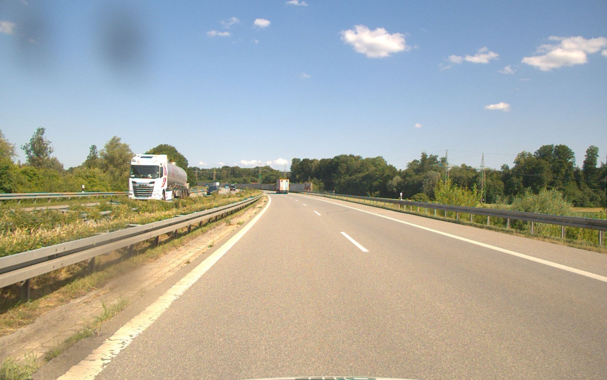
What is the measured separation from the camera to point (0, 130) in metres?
50.9

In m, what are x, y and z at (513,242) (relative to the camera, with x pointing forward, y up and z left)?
(14.85, -1.53, -5.97)

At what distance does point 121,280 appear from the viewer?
8.53m

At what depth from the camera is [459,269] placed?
987cm

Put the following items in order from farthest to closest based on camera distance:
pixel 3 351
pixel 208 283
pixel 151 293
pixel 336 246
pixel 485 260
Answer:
pixel 336 246 > pixel 485 260 > pixel 208 283 > pixel 151 293 > pixel 3 351

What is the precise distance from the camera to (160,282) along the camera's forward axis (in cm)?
832

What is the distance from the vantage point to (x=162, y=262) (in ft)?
34.7

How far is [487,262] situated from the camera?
423 inches

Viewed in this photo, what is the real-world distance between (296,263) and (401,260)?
90.9 inches

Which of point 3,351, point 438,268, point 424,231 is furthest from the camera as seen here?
point 424,231

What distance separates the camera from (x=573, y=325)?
5810 millimetres

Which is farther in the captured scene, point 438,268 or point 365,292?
point 438,268

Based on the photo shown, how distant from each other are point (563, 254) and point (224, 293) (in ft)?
28.2

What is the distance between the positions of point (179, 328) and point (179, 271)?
13.0 feet

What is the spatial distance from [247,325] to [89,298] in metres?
2.81

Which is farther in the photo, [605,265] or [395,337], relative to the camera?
[605,265]

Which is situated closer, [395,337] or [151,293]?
[395,337]

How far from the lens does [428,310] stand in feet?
21.3

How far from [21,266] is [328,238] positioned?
35.7ft

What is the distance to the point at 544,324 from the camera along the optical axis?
5.81m

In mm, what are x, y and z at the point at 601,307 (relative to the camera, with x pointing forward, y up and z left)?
(6681, -1499, -3831)

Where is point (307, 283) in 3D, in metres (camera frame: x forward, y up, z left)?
(8.32, -1.49, 0.02)

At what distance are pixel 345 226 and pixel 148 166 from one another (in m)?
26.4
